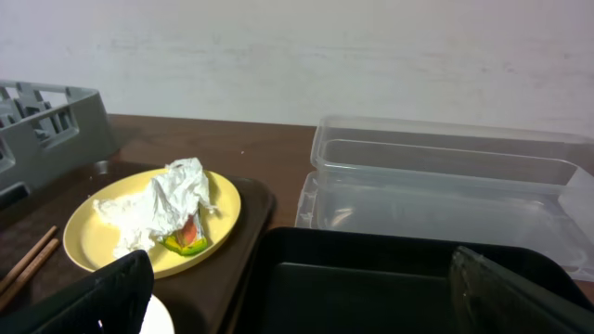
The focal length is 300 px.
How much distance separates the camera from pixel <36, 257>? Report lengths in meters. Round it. 0.30 m.
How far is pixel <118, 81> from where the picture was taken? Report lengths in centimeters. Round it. 62 cm.
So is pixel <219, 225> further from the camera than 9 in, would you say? Yep.
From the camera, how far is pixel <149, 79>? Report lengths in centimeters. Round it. 61 cm.
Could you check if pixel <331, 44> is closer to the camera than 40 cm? Nope.
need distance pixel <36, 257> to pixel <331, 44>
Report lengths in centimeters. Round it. 51 cm.
